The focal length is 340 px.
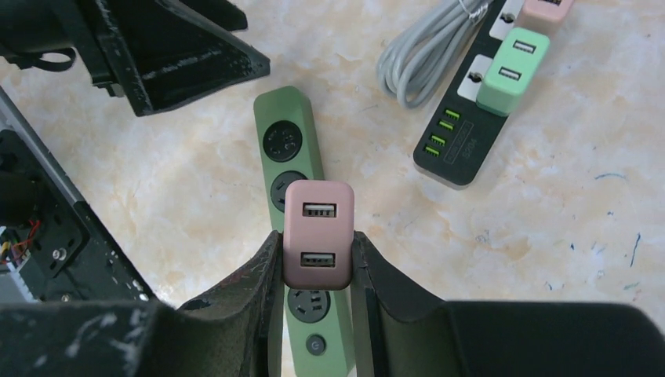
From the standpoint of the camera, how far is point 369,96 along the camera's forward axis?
0.305 m

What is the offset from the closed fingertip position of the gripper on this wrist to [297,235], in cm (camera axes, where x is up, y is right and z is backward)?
(0.4, -0.9, 2.5)

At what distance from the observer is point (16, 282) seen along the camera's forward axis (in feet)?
1.316

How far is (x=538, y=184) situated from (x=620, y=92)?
90 mm

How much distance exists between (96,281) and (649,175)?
521mm

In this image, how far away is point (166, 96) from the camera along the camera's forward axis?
0.200 m

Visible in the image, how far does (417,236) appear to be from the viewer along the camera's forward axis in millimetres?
284

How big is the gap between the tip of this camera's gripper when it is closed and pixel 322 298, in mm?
139

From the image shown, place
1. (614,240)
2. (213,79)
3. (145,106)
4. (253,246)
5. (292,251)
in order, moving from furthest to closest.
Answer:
(253,246) → (614,240) → (213,79) → (145,106) → (292,251)

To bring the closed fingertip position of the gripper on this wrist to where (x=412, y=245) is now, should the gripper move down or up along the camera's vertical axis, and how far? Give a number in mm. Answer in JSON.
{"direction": "down", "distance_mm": 25}

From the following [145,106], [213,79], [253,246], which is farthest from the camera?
[253,246]

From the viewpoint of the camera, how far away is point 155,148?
0.368 metres

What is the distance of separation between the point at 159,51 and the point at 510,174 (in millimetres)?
258

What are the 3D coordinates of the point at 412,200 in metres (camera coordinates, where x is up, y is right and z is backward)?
(-0.008, 0.068, -0.288)

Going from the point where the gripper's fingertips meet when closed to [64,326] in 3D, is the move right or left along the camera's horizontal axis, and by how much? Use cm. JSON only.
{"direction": "left", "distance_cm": 2.1}

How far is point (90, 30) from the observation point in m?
0.167

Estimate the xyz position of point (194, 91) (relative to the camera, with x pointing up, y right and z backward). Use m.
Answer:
(0.061, -0.084, -0.207)

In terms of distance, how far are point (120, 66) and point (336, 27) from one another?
0.681 ft

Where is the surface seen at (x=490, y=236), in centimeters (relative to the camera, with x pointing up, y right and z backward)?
(-3.6, 12.5, -26.9)

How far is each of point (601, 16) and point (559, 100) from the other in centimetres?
7.1

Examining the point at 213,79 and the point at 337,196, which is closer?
the point at 337,196

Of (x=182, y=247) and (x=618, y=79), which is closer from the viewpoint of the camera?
(x=618, y=79)

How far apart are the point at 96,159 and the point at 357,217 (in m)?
0.317

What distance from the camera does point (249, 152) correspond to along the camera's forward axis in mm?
335

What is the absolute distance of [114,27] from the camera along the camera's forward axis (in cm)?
15.9

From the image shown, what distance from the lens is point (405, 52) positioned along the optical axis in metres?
0.255

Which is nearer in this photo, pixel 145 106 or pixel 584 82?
pixel 145 106
